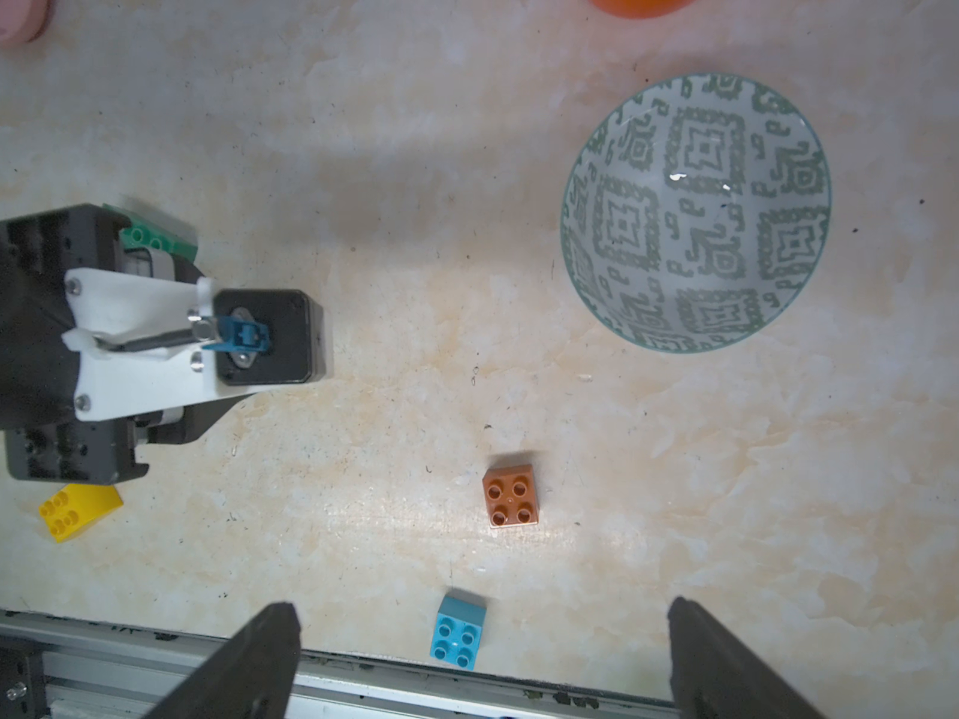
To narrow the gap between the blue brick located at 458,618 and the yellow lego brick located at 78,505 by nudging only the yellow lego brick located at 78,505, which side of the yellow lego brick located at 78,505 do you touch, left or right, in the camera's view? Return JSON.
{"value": "left"}
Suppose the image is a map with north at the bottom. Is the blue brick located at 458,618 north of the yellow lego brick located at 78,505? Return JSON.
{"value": "yes"}
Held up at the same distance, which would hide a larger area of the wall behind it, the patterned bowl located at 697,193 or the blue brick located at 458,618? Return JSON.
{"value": "the patterned bowl"}
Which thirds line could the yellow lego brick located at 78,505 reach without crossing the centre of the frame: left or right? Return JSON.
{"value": "left"}
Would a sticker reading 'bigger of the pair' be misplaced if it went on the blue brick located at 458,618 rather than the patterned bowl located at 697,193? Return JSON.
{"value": "yes"}
